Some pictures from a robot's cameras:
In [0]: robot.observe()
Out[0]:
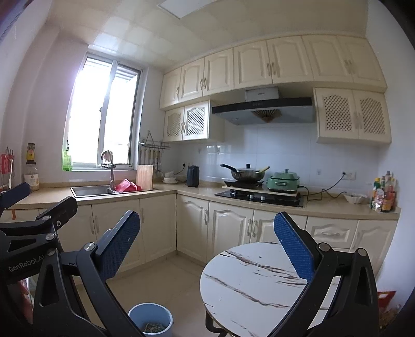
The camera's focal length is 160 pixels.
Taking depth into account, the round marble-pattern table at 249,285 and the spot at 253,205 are 0.75 m apart.
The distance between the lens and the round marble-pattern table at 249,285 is 0.38 m.
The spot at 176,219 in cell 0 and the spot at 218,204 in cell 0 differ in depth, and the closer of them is the spot at 218,204 in cell 0.
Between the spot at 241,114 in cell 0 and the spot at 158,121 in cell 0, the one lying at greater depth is the spot at 158,121 in cell 0.
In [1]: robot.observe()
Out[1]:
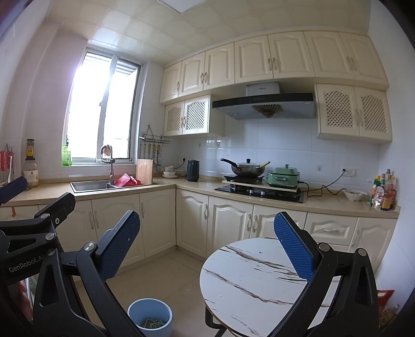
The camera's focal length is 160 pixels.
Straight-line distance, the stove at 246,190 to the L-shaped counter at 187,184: 0.56 m.
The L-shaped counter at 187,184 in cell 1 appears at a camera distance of 1.52 m.
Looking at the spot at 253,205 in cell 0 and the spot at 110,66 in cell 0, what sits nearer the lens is the spot at 253,205 in cell 0.
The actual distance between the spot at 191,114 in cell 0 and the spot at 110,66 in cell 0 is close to 1.30 m.
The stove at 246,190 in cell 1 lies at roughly 1.32 m from the camera.
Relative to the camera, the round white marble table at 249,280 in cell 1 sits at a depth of 0.39 m.
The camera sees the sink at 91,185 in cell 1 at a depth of 1.17 m.
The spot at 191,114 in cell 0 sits 1.79 m from the camera.
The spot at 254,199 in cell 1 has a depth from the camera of 1.09 m.
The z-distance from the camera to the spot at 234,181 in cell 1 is 1.29 m.
